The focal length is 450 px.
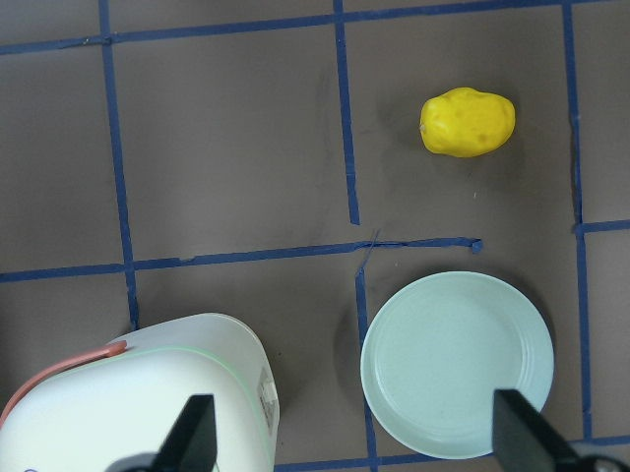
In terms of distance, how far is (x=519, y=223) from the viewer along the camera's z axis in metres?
0.484

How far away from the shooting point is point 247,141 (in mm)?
478

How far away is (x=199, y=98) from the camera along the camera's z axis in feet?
1.558

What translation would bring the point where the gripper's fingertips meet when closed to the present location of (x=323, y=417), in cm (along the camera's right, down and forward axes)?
(-0.8, 14.3, 34.0)

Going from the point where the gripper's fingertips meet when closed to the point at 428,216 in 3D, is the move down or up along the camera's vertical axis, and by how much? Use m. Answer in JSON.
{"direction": "up", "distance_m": 0.077}

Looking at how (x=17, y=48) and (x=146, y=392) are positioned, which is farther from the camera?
(x=17, y=48)

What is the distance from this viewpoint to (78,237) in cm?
48.6

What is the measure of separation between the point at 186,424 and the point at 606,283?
1.641ft

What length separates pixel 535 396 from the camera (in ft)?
1.574

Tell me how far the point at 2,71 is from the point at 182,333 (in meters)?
0.345

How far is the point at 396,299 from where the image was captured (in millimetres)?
471

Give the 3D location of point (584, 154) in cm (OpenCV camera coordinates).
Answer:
(27.7, -8.2, 47.8)

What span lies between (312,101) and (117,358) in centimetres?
30.4

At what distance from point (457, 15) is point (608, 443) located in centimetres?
49.4

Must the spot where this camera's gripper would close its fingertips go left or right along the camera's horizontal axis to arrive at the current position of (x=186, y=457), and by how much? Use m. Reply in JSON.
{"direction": "left", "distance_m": 0.044}

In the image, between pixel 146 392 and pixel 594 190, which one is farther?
pixel 594 190

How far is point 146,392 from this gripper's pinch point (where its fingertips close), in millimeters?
209

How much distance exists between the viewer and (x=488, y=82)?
0.473 meters

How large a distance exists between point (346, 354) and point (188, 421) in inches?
15.08

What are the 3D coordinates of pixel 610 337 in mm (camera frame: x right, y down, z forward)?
(315, 114, 492)

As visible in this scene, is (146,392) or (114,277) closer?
(146,392)

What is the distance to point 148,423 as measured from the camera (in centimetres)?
31.3

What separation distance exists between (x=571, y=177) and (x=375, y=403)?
315 mm

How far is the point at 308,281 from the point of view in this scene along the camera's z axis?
0.489 meters

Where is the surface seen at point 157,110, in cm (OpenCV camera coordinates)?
(-17.0, -12.8, 47.6)
